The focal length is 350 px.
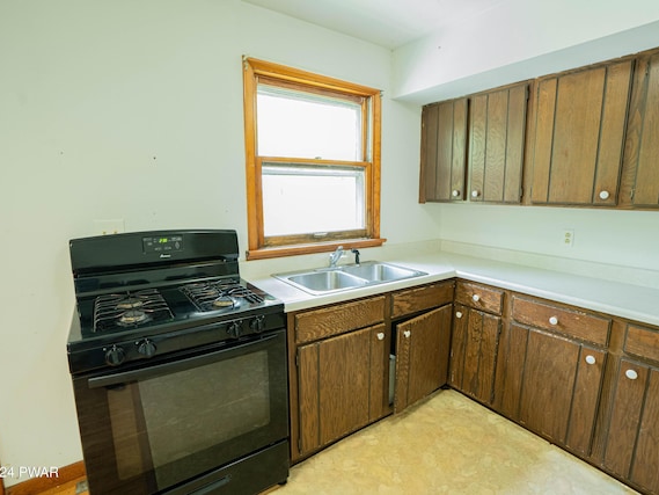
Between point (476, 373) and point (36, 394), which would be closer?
point (36, 394)

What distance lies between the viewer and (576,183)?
1.89m

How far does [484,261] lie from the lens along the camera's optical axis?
260 centimetres

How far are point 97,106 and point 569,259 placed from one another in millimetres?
2800

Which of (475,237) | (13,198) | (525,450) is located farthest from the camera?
(475,237)

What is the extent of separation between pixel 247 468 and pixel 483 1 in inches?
103

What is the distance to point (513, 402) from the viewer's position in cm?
204

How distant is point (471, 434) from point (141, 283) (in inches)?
79.0

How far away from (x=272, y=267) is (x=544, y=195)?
67.8 inches

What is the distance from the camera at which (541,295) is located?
6.02ft

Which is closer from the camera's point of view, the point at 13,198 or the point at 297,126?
the point at 13,198

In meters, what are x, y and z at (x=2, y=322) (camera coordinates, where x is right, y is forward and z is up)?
(-1.42, 1.57, -0.33)

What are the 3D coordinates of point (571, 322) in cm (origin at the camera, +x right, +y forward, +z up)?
(125, 174, -39)

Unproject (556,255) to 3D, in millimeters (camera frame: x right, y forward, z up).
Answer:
(1537, 2285, -54)

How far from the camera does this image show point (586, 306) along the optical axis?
1666 millimetres

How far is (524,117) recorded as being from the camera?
2087 millimetres

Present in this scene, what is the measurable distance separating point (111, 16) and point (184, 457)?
195cm

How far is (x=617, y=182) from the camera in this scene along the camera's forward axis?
1.74 metres

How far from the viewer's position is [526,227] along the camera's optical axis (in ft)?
8.02

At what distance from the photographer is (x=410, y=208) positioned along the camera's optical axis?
2.83 metres

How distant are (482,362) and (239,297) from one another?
62.7 inches

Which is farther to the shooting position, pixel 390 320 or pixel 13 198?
pixel 390 320

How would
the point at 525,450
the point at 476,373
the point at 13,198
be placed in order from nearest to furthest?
the point at 13,198 < the point at 525,450 < the point at 476,373
